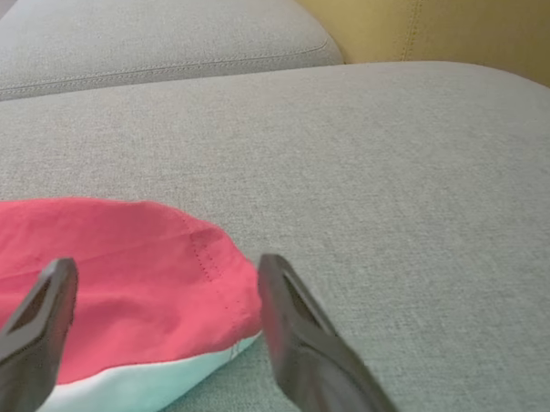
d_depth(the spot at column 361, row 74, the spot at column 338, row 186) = 16.7cm.
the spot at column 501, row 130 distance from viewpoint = 34.2cm.
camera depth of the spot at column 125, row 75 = 54.9cm.
